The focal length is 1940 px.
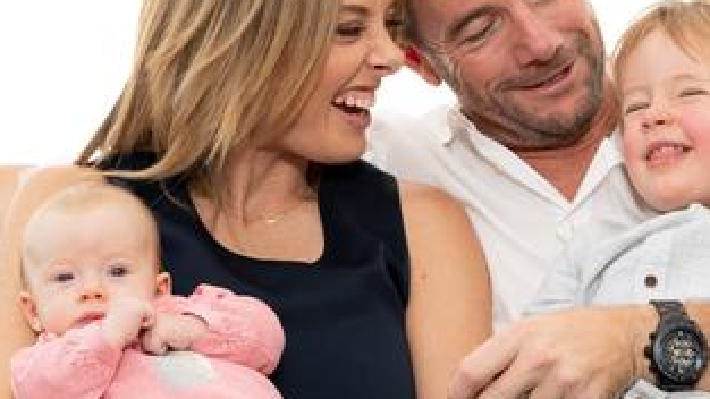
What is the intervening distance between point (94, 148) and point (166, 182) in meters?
0.12

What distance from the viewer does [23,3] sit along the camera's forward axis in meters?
4.51

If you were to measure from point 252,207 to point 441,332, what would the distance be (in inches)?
10.5

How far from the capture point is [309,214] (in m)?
2.27

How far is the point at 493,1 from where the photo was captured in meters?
2.44

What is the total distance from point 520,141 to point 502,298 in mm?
243

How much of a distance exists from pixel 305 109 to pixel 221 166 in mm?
122

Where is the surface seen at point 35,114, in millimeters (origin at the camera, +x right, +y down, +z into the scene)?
(-713, -190, 4345)

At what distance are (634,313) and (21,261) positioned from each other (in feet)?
2.15

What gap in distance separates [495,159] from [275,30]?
417 millimetres

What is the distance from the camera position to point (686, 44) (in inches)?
85.7

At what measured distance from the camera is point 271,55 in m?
2.13

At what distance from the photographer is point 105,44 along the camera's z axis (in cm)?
448

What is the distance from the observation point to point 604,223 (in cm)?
233

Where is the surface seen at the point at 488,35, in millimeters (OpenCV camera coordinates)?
(170, -209, 2462)

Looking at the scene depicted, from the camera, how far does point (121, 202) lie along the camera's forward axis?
2.07 m

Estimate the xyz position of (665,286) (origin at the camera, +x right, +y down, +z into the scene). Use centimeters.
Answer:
(34, 10, 213)

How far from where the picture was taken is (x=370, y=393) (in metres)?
2.11
